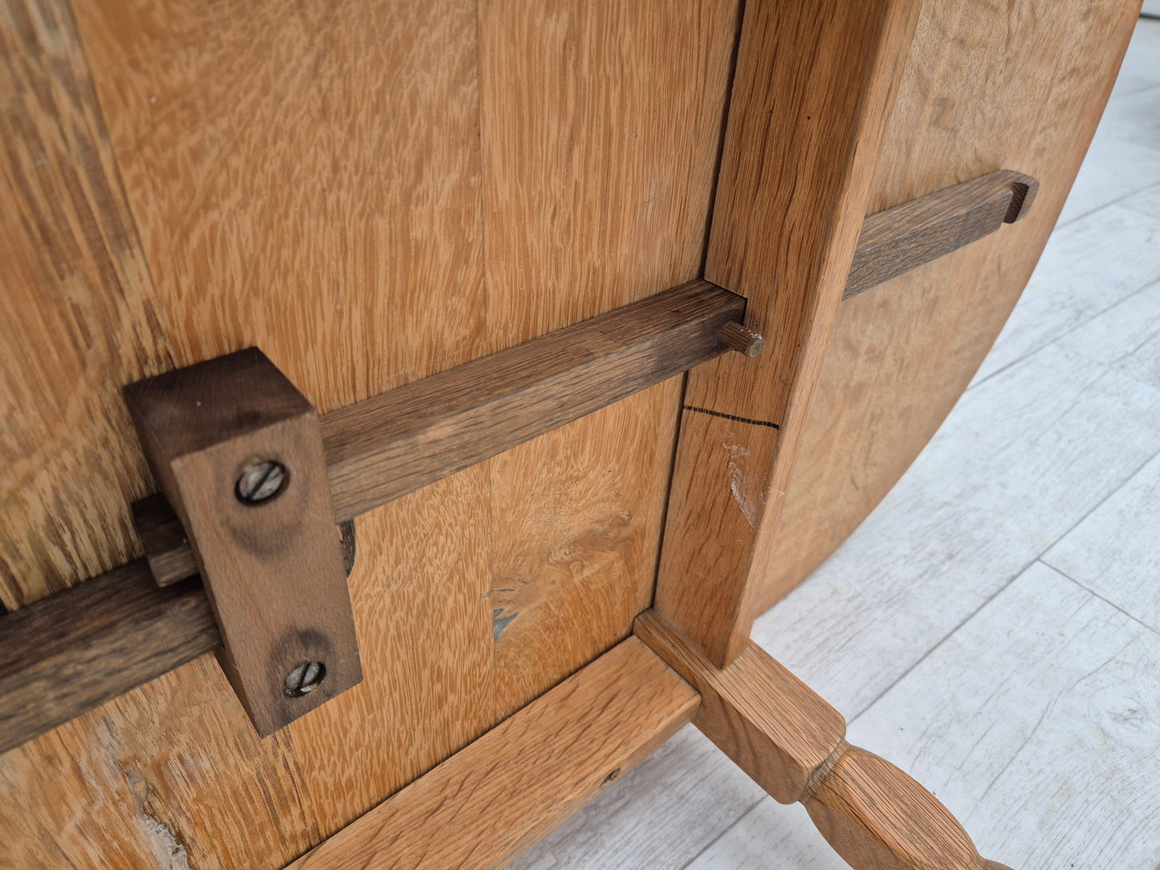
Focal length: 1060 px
1. How much further away from here is the surface at <718, 148> than the surface at <263, 70>?
13 cm
2. Which is the more distant of the wooden block bracket seen at <257, 526> and the surface at <505, 389>?
The surface at <505, 389>
3. From the camera, how far is the surface at <873, 103>?
38 cm
4. Using depth, how far is the surface at <718, 148> from the wooden block bracket seen at <257, 526>?
25 cm
